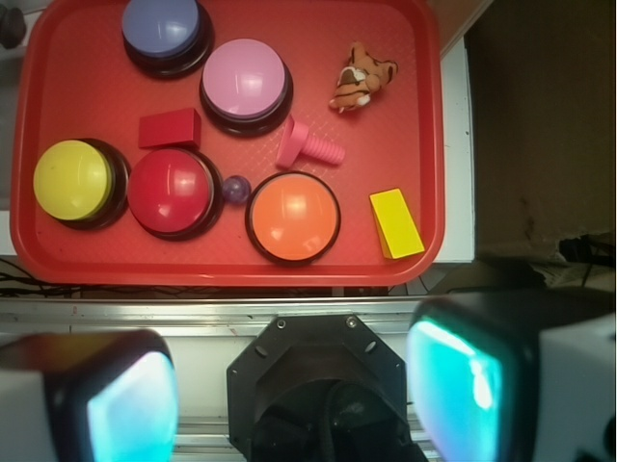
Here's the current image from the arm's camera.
Prompt: A crop window starts centred on the image; to move it farther from the red tray located at (86, 107), should it slide right or left?
Response: right

Prompt: Scrolling through this picture from its upper end, which of the small orange plush tiger located at (360, 79) or the orange button located at (292, 217) do you come across first?
Response: the small orange plush tiger

